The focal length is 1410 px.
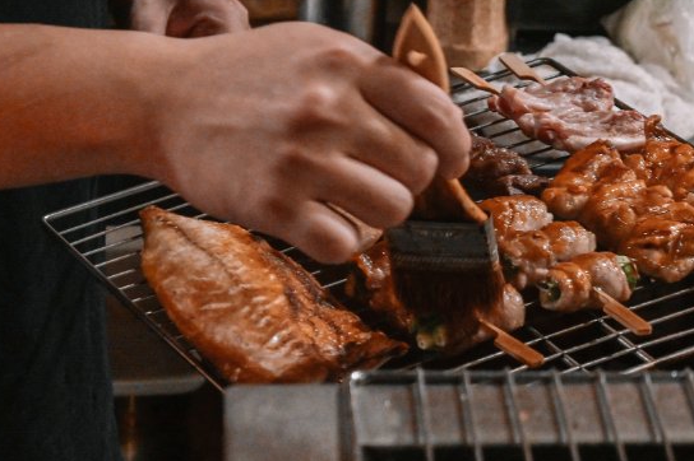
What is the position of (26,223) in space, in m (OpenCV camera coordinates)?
(-0.41, -0.01, 1.85)

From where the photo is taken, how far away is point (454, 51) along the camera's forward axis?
2956 millimetres

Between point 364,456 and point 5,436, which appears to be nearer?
point 364,456

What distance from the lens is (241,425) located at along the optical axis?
0.99 m

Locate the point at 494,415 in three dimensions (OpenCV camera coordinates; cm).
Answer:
(11, 14, 103)

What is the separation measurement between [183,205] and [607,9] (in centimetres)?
151

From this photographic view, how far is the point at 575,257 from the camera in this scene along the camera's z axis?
1951 mm

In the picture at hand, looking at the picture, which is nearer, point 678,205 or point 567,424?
point 567,424

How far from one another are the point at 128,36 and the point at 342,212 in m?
0.26

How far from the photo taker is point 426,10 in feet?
10.1

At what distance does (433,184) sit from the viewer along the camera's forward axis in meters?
1.51

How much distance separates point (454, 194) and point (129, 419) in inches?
76.6

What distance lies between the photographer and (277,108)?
124 centimetres

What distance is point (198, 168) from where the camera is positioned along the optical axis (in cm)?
128

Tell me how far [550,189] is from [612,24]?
1.13 m

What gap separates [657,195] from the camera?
7.02 ft

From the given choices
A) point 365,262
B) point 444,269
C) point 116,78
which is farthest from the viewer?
point 365,262

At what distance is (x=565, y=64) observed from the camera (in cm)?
293

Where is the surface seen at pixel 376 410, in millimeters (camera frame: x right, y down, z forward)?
(22, 131, 1027)

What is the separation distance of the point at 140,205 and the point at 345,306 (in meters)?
0.48

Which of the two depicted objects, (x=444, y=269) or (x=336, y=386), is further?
(x=444, y=269)

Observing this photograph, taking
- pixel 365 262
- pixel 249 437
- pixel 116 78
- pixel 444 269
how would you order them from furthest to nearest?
1. pixel 365 262
2. pixel 444 269
3. pixel 116 78
4. pixel 249 437

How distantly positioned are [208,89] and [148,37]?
0.10 m
